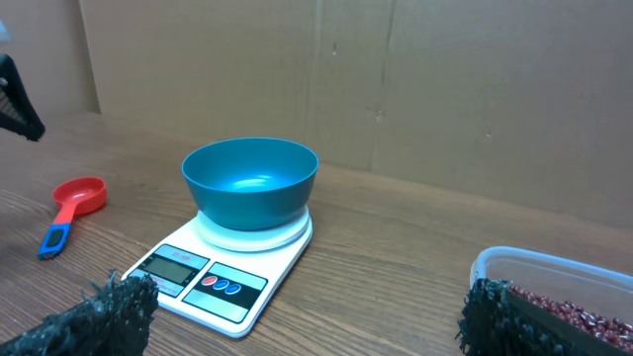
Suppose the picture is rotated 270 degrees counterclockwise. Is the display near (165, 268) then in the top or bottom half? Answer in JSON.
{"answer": "top"}
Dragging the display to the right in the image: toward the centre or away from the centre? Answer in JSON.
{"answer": "toward the centre"}
